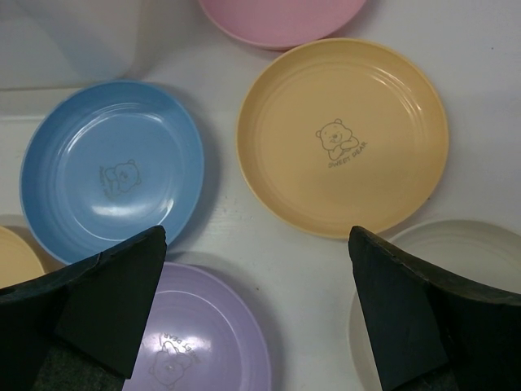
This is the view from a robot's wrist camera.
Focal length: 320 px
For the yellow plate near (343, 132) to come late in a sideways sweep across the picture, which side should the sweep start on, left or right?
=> Left
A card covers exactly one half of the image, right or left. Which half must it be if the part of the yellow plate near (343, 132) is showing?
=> Left
